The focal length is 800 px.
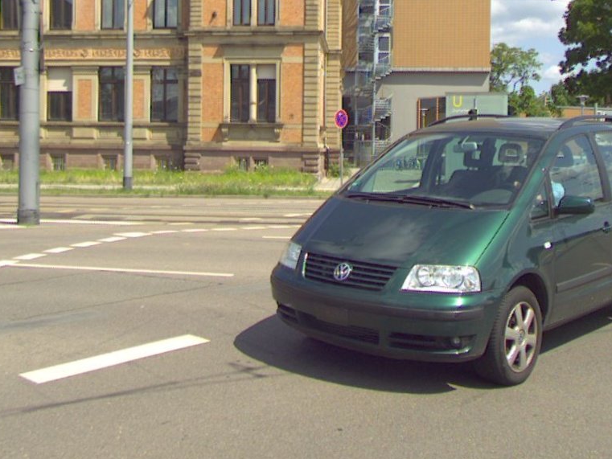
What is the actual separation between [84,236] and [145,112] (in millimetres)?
25282

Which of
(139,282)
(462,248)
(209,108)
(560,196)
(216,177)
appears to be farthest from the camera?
(209,108)

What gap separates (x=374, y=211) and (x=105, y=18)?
37.8 m

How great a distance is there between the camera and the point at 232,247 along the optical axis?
1148cm

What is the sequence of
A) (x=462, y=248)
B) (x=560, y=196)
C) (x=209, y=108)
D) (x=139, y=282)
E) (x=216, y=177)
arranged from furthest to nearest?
(x=209, y=108), (x=216, y=177), (x=139, y=282), (x=560, y=196), (x=462, y=248)

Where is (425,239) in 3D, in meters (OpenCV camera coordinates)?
(0.76, 0.06, 5.29)

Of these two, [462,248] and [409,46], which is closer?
[462,248]

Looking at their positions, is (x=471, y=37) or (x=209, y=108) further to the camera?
(x=471, y=37)

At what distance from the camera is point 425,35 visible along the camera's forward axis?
204 ft

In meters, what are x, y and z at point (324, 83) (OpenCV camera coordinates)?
(0.93, -7.49, 42.11)

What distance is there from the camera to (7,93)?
37.5m

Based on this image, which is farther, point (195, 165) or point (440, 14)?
point (440, 14)

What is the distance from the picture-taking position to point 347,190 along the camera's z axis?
6.45 meters

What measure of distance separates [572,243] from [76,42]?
34653 millimetres

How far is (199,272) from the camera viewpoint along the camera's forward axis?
9342 millimetres

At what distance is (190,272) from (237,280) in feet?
2.73

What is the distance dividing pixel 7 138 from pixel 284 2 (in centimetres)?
1477

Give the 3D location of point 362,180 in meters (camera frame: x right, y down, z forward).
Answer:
(0.44, -0.38, 6.42)

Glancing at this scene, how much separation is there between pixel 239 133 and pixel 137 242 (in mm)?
24425

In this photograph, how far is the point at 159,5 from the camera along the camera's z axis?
140 ft

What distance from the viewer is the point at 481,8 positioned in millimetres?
61802

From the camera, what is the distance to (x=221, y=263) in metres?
10.00

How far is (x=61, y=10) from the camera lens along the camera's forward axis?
122 feet
